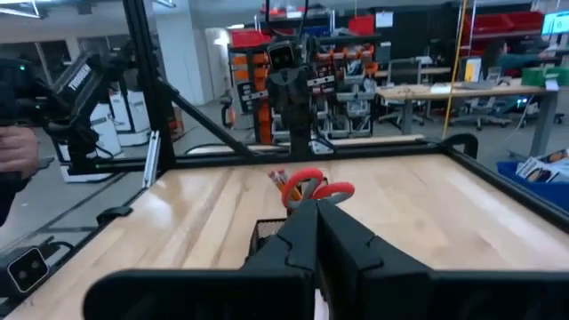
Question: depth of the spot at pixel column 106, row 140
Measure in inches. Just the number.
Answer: 118.3

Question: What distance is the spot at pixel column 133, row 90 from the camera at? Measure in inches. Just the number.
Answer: 140.3

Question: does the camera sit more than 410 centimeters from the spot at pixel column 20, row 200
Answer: no

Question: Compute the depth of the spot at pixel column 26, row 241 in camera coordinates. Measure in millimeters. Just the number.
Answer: 1963

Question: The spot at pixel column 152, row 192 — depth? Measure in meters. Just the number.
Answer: 0.639

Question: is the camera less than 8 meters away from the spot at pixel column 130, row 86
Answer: yes

